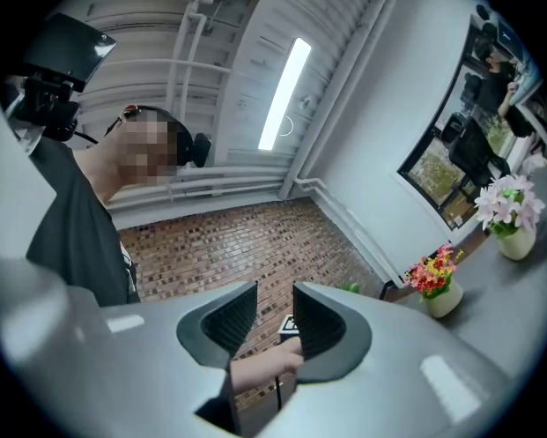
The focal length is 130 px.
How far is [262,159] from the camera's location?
2182 millimetres

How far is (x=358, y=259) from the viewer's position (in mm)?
2031

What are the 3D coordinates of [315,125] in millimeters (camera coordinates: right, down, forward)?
(635, -1416, 1716)

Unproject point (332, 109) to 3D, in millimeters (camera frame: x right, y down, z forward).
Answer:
(854, -1596, 1513)

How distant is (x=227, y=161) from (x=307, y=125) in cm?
153.2

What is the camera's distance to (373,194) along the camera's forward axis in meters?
1.820

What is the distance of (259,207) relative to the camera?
2.090m

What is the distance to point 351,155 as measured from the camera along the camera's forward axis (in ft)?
6.399

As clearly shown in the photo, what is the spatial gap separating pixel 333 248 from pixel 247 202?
1575 millimetres

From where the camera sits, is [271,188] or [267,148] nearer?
[267,148]

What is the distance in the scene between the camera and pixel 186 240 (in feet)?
4.414

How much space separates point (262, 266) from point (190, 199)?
1.356 meters

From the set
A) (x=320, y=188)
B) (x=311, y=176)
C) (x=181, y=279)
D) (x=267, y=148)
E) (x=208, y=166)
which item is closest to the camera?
(x=181, y=279)

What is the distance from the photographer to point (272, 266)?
1.500 m

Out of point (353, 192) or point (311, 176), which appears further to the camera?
point (311, 176)

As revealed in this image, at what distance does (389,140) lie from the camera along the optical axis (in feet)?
4.648

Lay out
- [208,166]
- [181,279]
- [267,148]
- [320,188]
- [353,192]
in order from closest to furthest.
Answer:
[181,279], [267,148], [208,166], [353,192], [320,188]

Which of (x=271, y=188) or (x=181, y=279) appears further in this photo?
(x=271, y=188)

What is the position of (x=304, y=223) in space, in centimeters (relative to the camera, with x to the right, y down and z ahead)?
(51.5, 7.4, 218.6)

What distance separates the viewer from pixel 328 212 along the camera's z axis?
249.5cm

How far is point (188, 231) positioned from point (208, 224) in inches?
9.89

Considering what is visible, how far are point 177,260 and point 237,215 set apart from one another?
0.948 metres

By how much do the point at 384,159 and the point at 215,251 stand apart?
2652 mm
